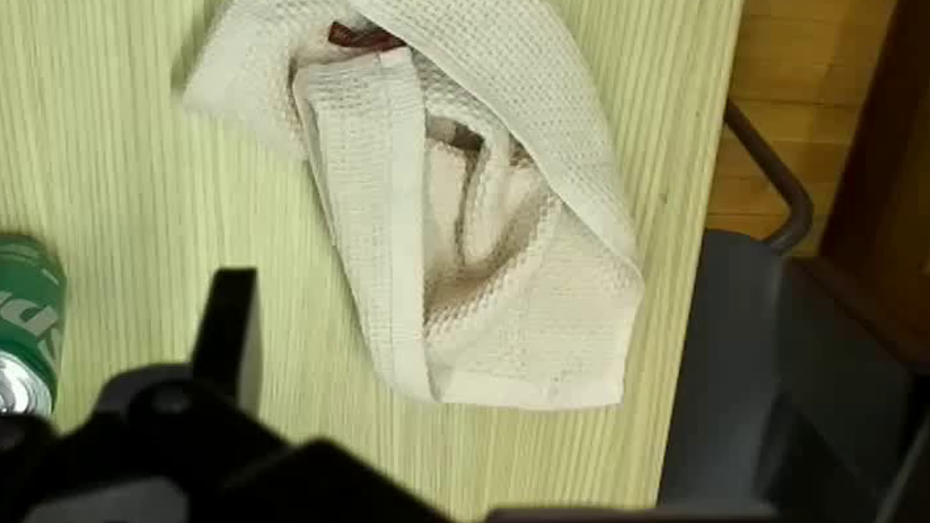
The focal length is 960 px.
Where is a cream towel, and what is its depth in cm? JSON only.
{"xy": [449, 136], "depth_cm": 50.9}
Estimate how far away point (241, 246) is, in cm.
49.6
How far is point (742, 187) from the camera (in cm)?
155.7
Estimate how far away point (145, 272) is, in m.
0.49
